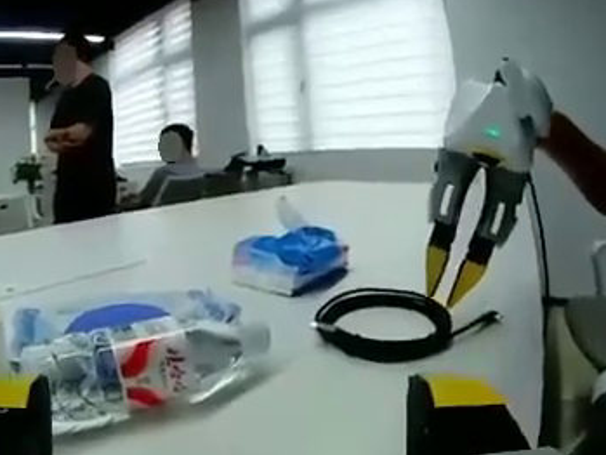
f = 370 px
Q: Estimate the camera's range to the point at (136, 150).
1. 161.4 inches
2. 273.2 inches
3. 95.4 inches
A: 1
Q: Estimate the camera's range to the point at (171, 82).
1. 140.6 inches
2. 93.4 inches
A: 1
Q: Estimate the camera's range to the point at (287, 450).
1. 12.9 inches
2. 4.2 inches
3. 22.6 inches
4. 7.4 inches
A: 4
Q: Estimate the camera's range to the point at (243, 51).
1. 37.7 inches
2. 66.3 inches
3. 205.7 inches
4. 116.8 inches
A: 4
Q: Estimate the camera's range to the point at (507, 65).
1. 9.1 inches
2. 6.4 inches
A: 1
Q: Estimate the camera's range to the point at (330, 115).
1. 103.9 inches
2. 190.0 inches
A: 1
